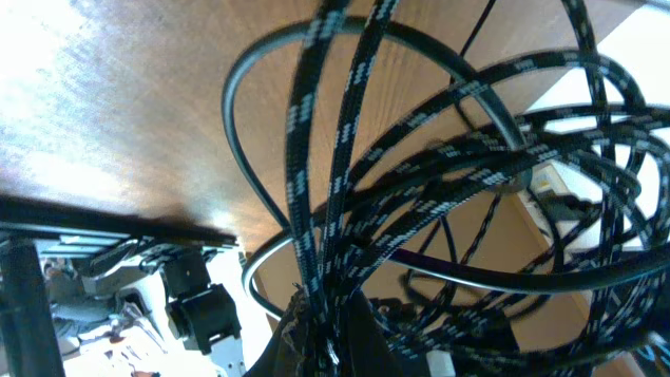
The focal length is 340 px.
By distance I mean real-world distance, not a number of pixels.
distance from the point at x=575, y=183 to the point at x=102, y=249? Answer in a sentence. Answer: The direct distance between the point at x=575, y=183 and the point at x=102, y=249 works out to 90.2 cm.
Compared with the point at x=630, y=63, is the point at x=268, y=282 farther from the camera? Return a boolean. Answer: true
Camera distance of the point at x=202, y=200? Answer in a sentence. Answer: In this image, the depth of the point at x=202, y=200 is roughly 44.1 cm.
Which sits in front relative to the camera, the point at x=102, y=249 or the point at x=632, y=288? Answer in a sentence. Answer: Weighing the point at x=102, y=249 against the point at x=632, y=288 for camera distance, the nearer is the point at x=632, y=288.
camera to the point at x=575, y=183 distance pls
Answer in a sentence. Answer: From the lens, the point at x=575, y=183 is about 77.1 cm away.
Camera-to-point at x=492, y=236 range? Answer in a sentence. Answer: The distance from the camera to the point at x=492, y=236 is 103.8 cm.
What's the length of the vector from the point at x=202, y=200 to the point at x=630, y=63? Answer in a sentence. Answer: Measured point to point, the point at x=202, y=200 and the point at x=630, y=63 are 68.0 cm apart.
